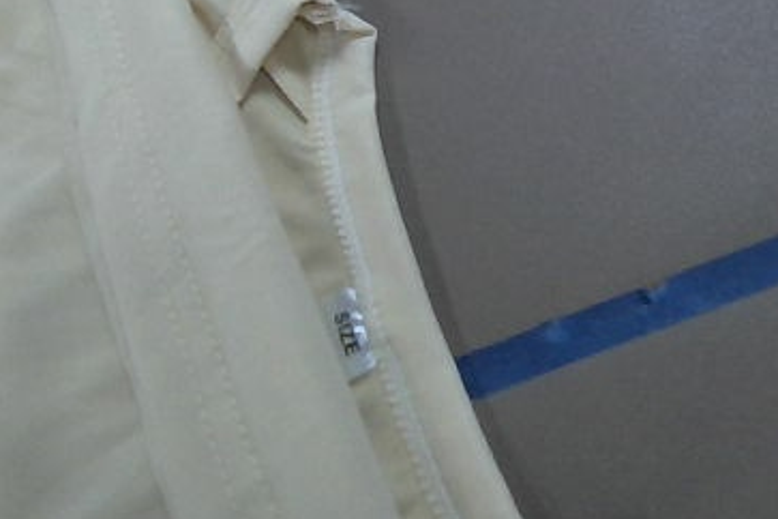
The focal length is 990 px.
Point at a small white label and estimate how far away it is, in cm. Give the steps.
Position in the image: (341, 307)
Edge pixels: (339, 292), (362, 375)
Apparent span = sqrt((362 - 339)**2 + (375 - 292)**2) = 86 px
Real span ~ 2.0 cm
Distance = focal length * real span / apparent span = 990 * 2.0 / 86 = 23.0 cm
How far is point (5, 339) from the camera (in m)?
0.238
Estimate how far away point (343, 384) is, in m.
0.209
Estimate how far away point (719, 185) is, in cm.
22.1
